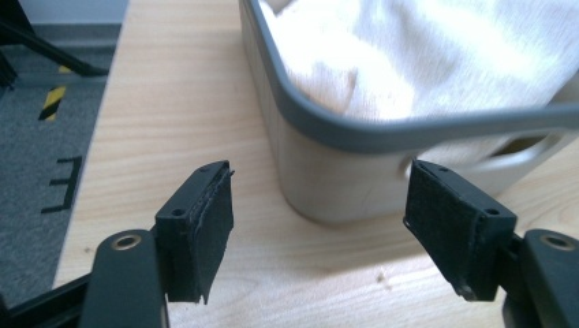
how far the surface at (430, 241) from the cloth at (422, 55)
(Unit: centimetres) Roughly 12.2 centimeters.
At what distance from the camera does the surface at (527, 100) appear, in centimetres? The camera is 14.7 centimeters from the surface at (527, 100).
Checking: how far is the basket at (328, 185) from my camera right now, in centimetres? About 14.9 centimeters from the camera.
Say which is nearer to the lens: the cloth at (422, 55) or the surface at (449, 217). The surface at (449, 217), it seems.
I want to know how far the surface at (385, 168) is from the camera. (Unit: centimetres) I'd estimate 13.7 centimeters.
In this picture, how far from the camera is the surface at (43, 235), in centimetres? The surface at (43, 235) sits about 74.9 centimeters away.
